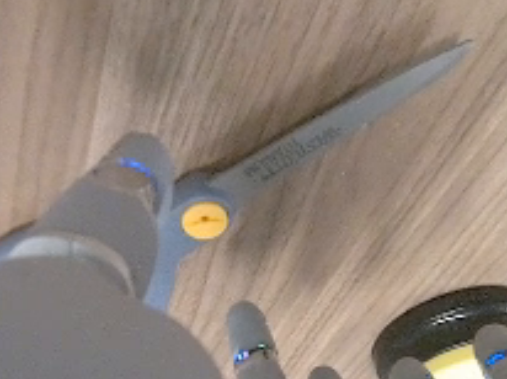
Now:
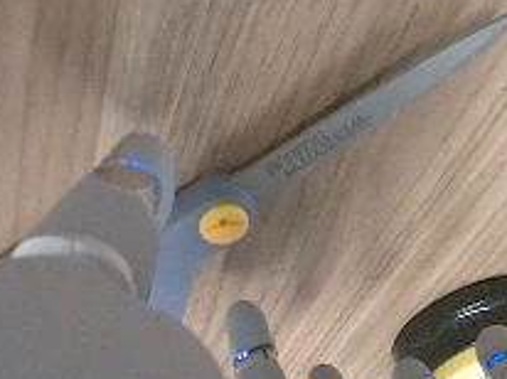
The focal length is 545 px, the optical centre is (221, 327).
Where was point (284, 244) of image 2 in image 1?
[265, 244]
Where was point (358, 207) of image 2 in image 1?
[334, 213]
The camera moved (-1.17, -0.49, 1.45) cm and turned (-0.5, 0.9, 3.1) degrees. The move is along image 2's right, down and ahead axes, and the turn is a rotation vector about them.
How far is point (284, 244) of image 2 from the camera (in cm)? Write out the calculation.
Same point in image 1: (265, 244)
Lens distortion: small, but non-square pixels can throw off triangulation
Estimated depth ≈ 21.6 cm
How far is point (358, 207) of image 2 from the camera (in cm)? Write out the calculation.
Same point in image 1: (334, 213)
Lens distortion: small, but non-square pixels can throw off triangulation
Estimated depth ≈ 20.6 cm
